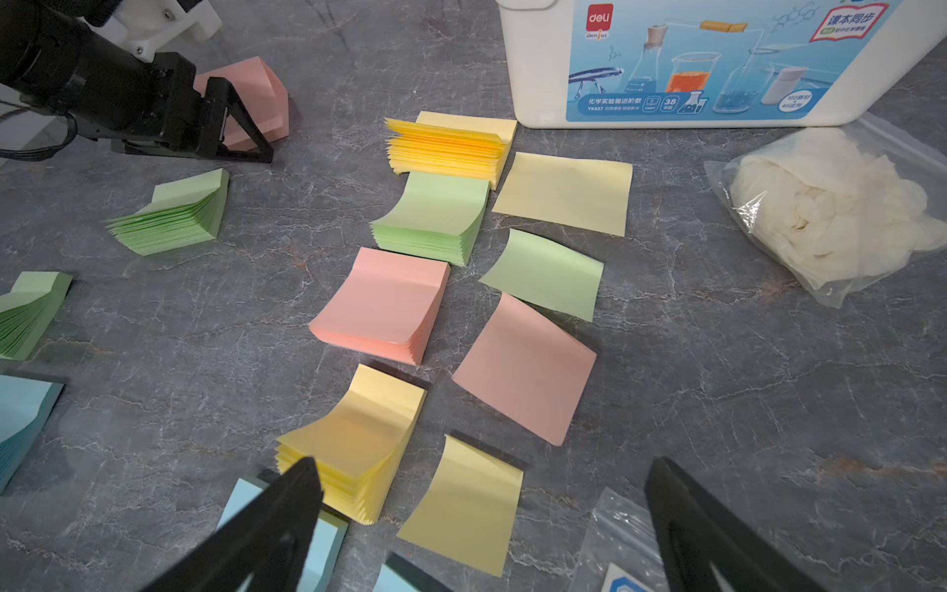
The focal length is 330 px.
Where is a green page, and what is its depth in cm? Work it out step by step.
Position in the image: (550, 276)
Opposite edges: (500, 256), (597, 292)
Size in the image = sqrt((597 - 500)^2 + (292 - 256)^2) = 103 px
True size ≈ 7.6 cm
Distance from the camera = focal length * true size / size in the image = 330 * 7.6 / 103 = 24.3 cm
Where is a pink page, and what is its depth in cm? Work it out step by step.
Position in the image: (524, 368)
Opposite edges: (478, 337), (579, 398)
Size in the image = sqrt((579 - 478)^2 + (398 - 337)^2) = 118 px
True size ≈ 7.7 cm
Distance from the camera = focal length * true size / size in the image = 330 * 7.7 / 118 = 21.5 cm
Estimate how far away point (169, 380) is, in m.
0.270
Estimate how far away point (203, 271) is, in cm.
31.5
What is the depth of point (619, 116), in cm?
28.6
